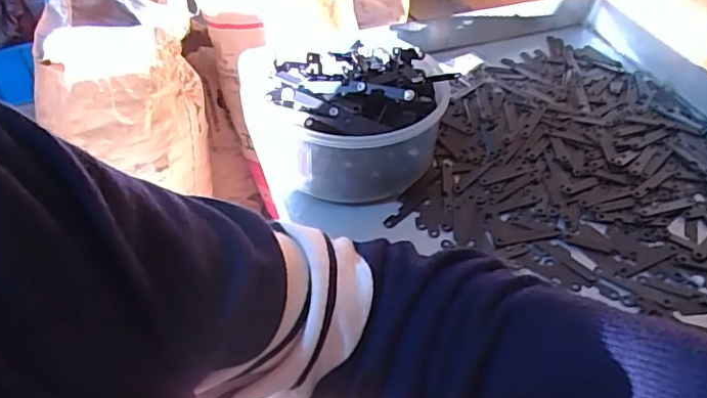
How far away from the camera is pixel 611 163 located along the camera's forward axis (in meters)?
0.47

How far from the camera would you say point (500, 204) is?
0.44 m

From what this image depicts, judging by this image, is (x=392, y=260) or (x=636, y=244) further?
(x=636, y=244)

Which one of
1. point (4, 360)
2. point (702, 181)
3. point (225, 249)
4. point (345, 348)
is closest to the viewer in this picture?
point (4, 360)

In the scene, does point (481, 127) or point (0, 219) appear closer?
point (0, 219)

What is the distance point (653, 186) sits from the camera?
456mm

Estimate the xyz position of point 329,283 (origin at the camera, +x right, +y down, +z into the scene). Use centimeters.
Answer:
(-1.1, 4.0, 26.9)

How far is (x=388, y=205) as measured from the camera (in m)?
0.44

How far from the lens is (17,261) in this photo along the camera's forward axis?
0.570 ft

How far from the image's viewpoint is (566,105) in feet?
1.75

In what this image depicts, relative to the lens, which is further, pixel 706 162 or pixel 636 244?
pixel 706 162

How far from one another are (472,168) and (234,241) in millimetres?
277

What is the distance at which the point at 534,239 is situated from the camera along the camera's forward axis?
1.364 feet

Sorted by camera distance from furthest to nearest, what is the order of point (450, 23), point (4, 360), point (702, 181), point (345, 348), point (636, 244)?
point (450, 23) → point (702, 181) → point (636, 244) → point (345, 348) → point (4, 360)

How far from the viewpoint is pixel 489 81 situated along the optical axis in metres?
0.57

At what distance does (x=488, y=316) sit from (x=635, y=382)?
64 mm

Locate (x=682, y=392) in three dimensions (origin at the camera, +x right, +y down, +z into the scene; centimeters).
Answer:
(12.1, 7.0, 20.8)

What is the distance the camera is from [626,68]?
1.931 ft

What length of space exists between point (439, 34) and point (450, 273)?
39.8 cm

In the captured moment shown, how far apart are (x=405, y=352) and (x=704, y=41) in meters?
1.51

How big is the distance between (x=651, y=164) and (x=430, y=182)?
18.8cm

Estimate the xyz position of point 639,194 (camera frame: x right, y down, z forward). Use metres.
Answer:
(0.227, -0.004, 0.447)

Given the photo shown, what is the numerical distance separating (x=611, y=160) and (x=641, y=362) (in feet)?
0.96
